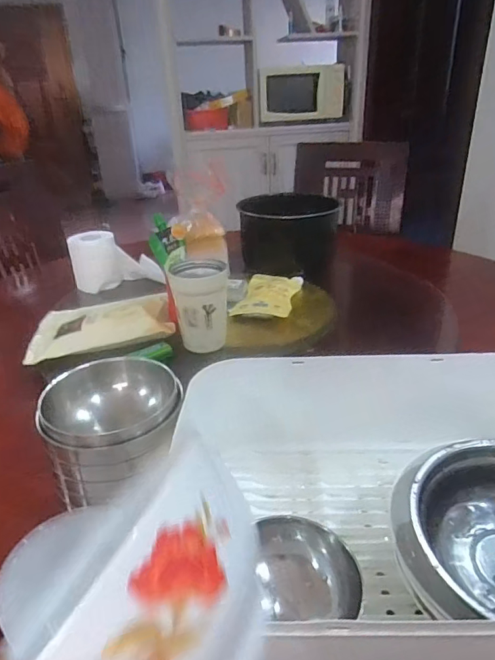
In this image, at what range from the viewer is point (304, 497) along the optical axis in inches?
19.66

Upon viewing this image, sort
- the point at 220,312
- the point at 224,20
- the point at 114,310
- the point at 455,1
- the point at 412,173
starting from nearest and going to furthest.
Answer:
the point at 220,312 < the point at 114,310 < the point at 455,1 < the point at 224,20 < the point at 412,173

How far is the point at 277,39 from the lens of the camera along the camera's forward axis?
7.570 ft

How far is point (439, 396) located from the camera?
21.40 inches

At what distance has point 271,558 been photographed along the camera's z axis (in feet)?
1.206

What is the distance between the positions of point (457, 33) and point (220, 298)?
205.8cm

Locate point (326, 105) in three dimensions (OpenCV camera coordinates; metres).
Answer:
(0.410, -1.166, 2.436)

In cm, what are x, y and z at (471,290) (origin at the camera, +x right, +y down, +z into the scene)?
(54.3, -9.6, 113.4)

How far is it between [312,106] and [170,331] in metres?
2.136

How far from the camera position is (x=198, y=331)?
72.5cm

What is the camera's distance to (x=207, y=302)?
0.708 meters

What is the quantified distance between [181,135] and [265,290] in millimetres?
1761

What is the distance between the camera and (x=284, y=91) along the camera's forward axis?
243.1 centimetres

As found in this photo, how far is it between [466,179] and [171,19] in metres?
1.491

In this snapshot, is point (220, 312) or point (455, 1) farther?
point (455, 1)

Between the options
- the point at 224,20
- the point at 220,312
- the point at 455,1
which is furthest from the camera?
the point at 224,20

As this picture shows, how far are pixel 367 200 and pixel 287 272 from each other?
625 mm

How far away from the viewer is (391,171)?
1.463m

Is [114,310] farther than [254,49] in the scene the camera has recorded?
No

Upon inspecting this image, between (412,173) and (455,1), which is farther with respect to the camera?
(412,173)

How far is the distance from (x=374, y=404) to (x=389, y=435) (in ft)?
0.132

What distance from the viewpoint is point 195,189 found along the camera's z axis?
2543mm

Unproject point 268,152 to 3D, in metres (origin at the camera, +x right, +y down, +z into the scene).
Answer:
(0.108, -0.928, 2.456)
